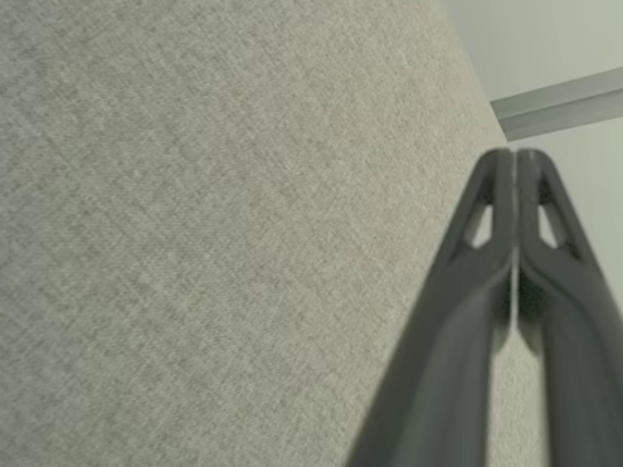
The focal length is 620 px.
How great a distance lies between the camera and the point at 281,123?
22.9cm

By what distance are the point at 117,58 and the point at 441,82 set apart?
216 millimetres

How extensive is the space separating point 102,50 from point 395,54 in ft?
0.552

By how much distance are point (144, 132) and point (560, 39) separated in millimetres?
602

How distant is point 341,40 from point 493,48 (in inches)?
19.31

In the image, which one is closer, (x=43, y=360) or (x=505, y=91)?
(x=43, y=360)

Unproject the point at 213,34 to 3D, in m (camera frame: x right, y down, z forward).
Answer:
(-0.032, -0.066, 0.211)

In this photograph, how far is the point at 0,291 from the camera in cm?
15.7

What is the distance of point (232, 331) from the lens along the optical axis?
0.666 feet

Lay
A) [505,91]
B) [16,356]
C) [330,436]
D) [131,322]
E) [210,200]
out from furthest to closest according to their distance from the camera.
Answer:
[505,91]
[330,436]
[210,200]
[131,322]
[16,356]

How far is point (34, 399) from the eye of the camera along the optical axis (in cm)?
16.1

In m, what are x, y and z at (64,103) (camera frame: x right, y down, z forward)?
(-0.060, -0.033, 0.171)

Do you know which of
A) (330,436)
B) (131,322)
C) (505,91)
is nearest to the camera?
(131,322)

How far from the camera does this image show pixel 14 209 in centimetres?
16.0

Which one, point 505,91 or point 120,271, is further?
point 505,91

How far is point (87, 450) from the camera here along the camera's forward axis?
169mm

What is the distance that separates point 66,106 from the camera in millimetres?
171

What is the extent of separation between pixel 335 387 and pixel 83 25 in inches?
5.59

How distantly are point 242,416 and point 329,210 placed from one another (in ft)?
0.260

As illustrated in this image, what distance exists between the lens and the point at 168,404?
0.185m

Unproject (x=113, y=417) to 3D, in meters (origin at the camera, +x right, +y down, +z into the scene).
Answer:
(-0.045, 0.043, 0.174)

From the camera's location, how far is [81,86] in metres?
0.175

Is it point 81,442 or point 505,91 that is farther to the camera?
point 505,91
